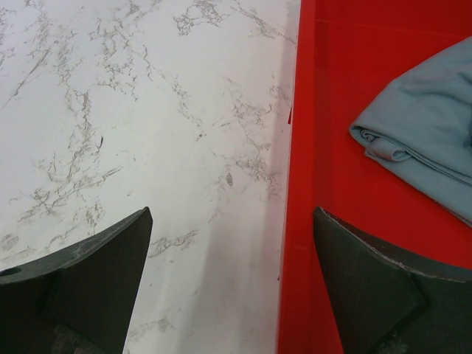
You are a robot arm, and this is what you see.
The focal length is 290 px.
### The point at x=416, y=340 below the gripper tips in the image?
Yes.

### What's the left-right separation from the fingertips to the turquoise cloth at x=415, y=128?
Best guess: 16cm to the right.

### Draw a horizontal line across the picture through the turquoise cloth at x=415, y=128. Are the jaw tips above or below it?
The jaw tips appear below the turquoise cloth at x=415, y=128 in the picture.

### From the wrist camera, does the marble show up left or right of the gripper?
I'm going with left.

